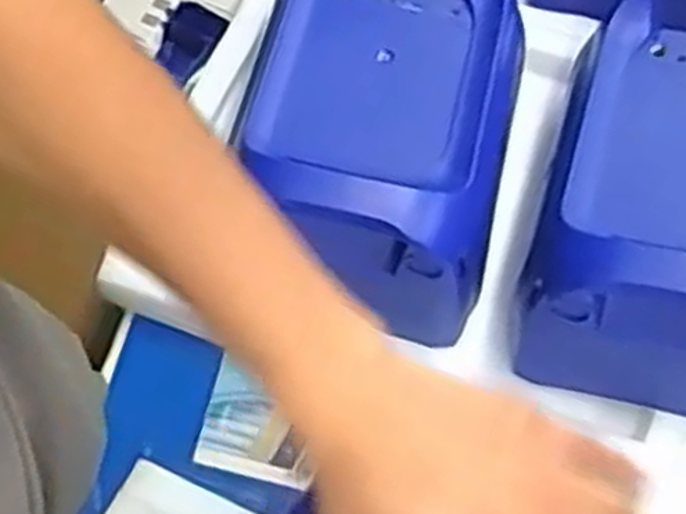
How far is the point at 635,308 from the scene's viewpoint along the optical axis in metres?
0.539

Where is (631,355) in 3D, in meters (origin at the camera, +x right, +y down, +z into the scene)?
(0.152, 0.051, 0.576)

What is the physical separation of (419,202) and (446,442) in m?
0.173

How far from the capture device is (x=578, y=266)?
537 millimetres

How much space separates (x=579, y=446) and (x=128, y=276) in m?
0.296

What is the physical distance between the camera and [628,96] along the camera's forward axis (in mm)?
612

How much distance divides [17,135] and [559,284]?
0.293m

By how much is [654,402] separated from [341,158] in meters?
0.224

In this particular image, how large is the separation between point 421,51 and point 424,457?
0.303 m

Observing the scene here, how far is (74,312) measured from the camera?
0.634m

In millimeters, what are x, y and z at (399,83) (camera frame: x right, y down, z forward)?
(33, -103, 617)

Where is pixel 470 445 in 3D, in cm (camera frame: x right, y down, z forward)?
(4.8, 7.1, 40.9)

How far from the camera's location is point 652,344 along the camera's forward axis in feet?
1.847

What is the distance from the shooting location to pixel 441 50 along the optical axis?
63.0 cm

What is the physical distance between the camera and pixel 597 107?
60.6 cm

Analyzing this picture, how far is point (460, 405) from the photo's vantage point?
0.416 m

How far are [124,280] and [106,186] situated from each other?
25.7cm

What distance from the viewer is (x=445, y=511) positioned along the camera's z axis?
0.397m
